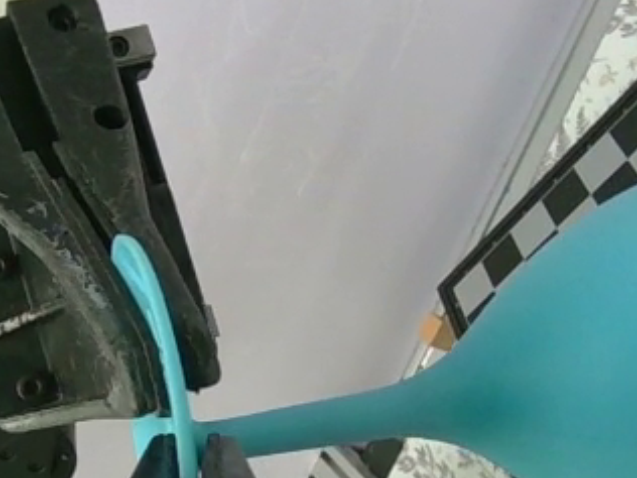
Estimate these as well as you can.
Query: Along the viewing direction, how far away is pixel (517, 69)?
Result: ~34.1 in
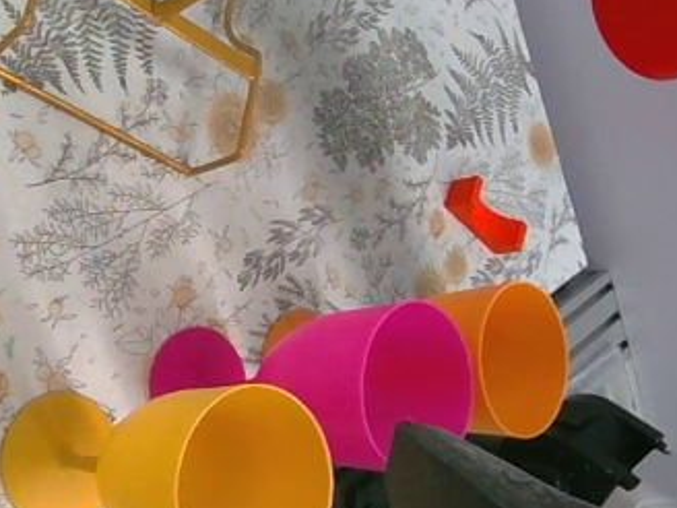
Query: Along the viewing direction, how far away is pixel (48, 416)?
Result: ~18.1 in
